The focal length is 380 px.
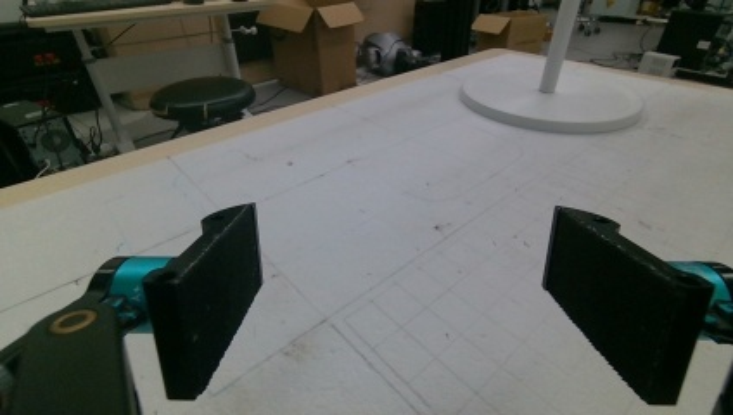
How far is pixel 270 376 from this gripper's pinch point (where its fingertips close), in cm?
11.1

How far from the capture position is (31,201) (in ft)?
0.999

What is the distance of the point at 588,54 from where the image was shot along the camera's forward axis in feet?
10.554

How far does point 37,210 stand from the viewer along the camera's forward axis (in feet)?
0.966

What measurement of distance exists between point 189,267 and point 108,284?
0.023 m

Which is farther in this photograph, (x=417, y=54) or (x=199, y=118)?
(x=417, y=54)

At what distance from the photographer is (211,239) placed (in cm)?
8.0

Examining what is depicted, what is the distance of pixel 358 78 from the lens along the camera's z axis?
8.231ft

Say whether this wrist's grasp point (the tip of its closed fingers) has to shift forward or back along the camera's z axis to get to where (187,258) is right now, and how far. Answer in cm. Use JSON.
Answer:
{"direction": "back", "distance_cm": 4.0}

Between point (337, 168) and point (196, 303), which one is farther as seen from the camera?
point (337, 168)

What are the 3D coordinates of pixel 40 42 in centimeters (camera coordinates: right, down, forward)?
(-167.7, -85.0, 191.8)

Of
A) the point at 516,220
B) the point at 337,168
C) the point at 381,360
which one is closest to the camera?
the point at 381,360

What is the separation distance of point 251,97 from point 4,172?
0.861 meters

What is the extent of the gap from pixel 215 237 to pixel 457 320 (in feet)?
0.507

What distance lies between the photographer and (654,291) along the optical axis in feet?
0.215

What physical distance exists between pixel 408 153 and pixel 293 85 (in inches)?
92.77

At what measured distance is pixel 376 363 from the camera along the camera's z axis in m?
0.181

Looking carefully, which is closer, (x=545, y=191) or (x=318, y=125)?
(x=545, y=191)

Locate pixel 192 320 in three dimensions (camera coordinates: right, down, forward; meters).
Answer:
(-0.032, 0.021, 0.069)

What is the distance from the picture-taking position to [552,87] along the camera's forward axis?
45.9cm

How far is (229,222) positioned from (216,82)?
1315 millimetres

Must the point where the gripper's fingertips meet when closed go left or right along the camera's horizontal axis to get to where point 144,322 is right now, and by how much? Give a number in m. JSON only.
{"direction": "left", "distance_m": 0.054}

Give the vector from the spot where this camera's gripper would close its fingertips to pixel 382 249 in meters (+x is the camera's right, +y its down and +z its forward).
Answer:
(0.001, 0.021, 0.136)

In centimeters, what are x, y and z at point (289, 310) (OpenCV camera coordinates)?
(-4.3, 5.7, 20.9)

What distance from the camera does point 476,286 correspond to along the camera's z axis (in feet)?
0.727

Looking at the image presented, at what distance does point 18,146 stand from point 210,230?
165.5 centimetres

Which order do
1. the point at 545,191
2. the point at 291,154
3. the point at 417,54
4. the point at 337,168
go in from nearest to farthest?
1. the point at 545,191
2. the point at 337,168
3. the point at 291,154
4. the point at 417,54
